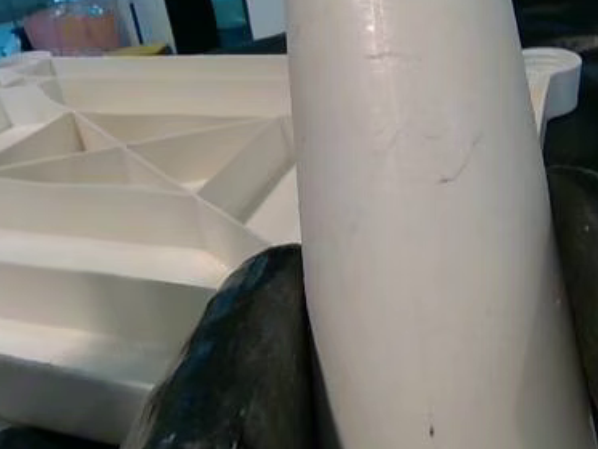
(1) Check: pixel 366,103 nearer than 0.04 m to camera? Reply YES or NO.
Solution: NO
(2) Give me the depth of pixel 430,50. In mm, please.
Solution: 80 mm
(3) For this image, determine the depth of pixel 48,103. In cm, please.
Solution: 46.0 cm
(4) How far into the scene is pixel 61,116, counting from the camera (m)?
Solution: 0.439 m
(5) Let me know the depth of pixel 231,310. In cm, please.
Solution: 7.6 cm
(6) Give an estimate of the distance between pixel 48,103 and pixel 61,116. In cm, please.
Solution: 2.9 cm
